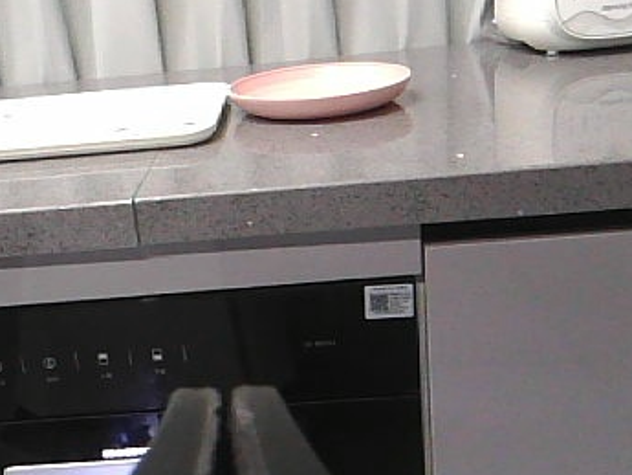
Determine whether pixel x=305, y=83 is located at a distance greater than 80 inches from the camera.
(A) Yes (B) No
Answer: B
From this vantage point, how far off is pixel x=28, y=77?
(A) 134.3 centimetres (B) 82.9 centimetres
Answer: A
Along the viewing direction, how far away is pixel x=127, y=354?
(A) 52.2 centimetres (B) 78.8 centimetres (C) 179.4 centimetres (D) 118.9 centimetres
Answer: B
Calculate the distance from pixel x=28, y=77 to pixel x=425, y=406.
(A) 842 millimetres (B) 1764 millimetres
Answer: A
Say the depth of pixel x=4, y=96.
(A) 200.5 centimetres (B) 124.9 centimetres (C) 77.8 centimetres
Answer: B
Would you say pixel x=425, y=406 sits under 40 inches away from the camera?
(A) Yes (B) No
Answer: A
